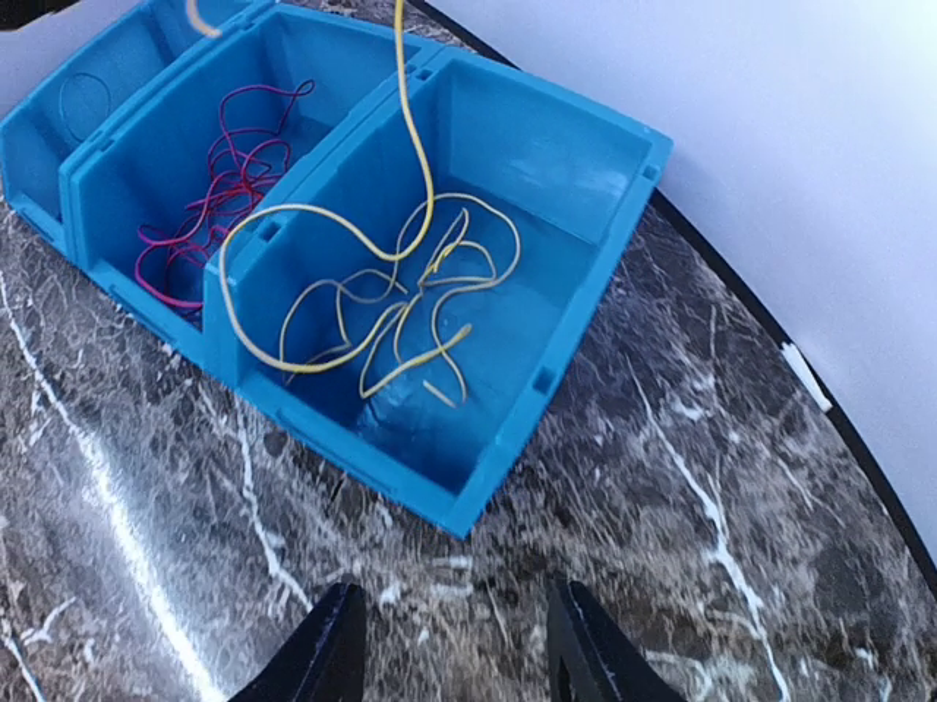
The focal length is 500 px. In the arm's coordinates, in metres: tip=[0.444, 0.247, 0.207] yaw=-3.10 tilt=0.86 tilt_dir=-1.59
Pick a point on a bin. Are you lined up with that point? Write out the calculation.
Bin: at (491, 154)
Where the gripper would land if lowered straight down: (435, 576)
Gap right in the image ≈ 0.034 m
Gap up in the image ≈ 0.270 m
Image right, in the arm's axes = (cos(yaw), sin(yaw)) = (cos(-3.10), sin(-3.10)) = (-0.999, -0.042)
Image up, in the arm's axes = (-sin(yaw), cos(yaw)) = (0.042, -0.999)
Move = gap right × image right + gap up × image up = 0.034 × (-0.999, -0.042) + 0.270 × (0.042, -0.999) = (-0.023, -0.271) m
Goal = tip + move = (0.444, 0.247) + (-0.023, -0.271) = (0.421, -0.024) m
Length of the move = √((-0.023)² + (-0.271)²) = 0.272 m
Lined up (within 0.02 m)? 0.272 ≥ 0.02, so no
